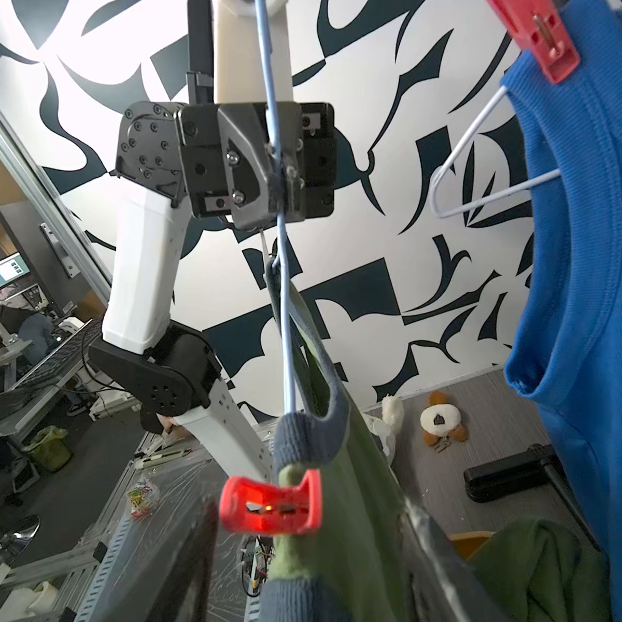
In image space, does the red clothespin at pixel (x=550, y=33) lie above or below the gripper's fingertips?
above
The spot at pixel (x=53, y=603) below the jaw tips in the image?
yes
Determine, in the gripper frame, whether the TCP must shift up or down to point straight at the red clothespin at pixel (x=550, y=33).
up
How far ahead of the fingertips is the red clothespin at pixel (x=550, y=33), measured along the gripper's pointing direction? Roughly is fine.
roughly 5 inches
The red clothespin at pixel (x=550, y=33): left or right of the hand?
right
